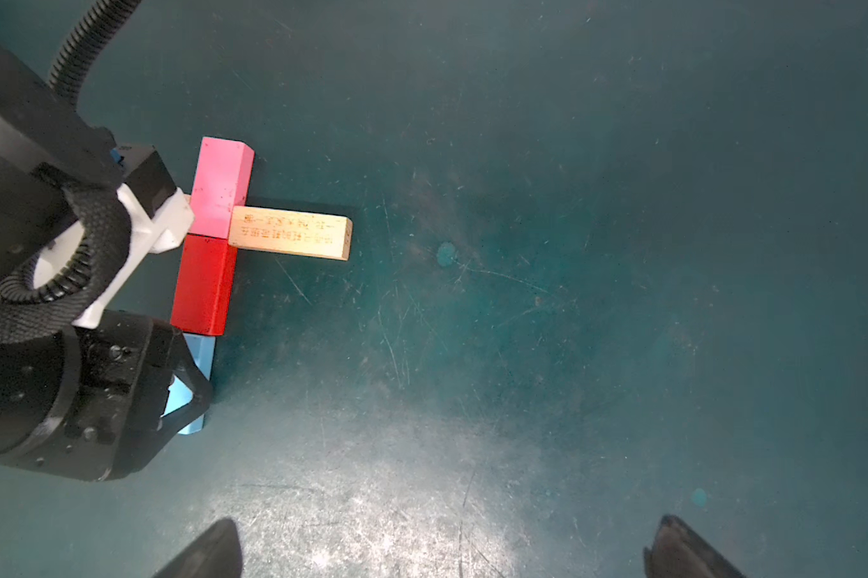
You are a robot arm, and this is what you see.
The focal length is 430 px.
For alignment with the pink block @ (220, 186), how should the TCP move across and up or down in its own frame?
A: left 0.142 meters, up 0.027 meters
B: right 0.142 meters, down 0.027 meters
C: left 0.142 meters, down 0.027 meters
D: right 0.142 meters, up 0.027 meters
A
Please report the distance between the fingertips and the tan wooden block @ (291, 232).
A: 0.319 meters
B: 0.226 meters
B
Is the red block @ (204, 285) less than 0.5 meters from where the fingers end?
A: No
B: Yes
B
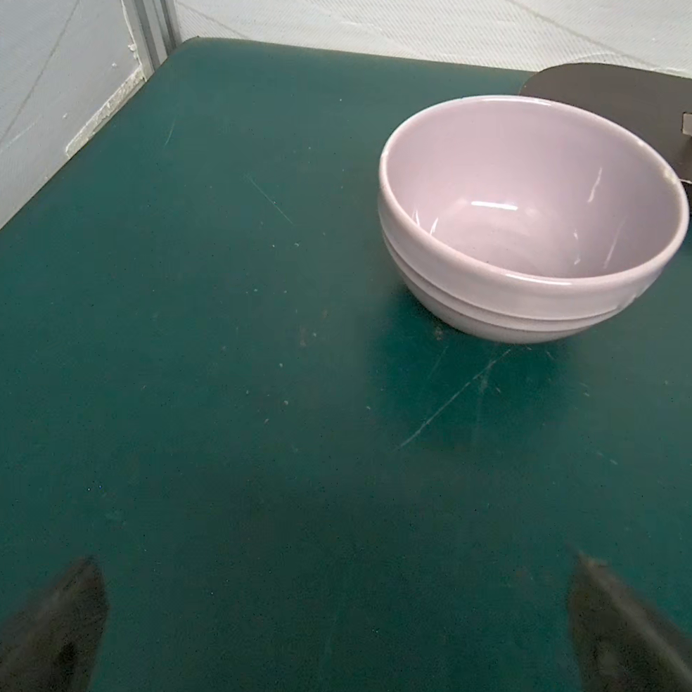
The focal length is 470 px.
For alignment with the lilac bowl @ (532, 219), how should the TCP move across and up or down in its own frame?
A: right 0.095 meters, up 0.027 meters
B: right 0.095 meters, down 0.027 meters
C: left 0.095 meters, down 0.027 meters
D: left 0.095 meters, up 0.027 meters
A
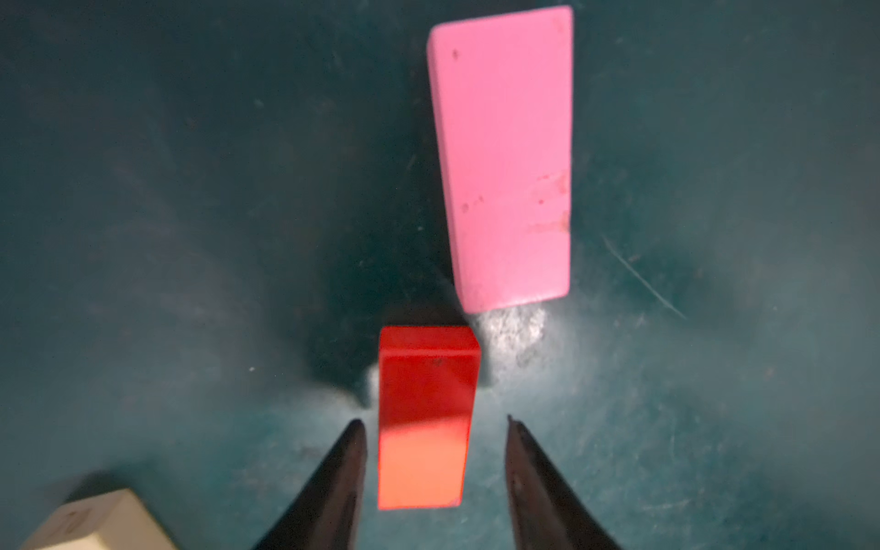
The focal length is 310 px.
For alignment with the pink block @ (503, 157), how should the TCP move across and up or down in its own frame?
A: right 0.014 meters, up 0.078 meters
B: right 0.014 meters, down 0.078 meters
A
